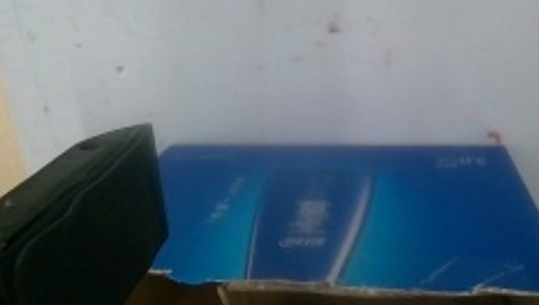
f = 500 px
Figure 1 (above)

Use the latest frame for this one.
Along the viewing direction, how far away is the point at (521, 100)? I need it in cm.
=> 31.9 centimetres
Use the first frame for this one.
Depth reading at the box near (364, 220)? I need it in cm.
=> 25.9 centimetres
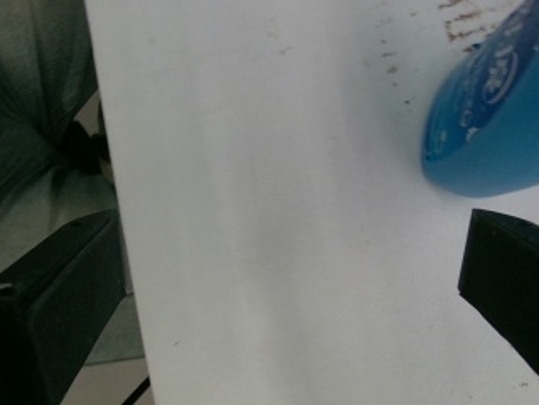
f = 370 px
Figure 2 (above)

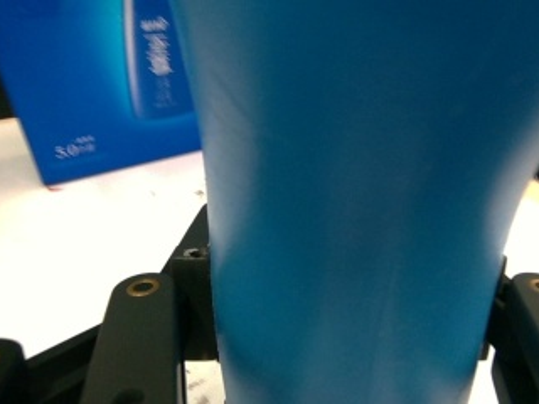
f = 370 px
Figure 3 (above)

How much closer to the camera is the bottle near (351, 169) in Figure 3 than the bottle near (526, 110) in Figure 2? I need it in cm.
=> 8.8 centimetres
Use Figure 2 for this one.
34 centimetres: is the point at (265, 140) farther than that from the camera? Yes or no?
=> no
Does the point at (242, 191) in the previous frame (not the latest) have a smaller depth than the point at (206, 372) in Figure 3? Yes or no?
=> no
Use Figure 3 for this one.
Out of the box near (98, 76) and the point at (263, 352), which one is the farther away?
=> the box near (98, 76)
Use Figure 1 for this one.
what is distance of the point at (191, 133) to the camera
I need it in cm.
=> 38.2 centimetres
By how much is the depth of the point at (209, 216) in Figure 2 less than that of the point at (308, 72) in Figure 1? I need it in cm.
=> 12.1 centimetres
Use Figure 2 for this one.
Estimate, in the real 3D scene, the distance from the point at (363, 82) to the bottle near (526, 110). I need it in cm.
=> 11.0 centimetres
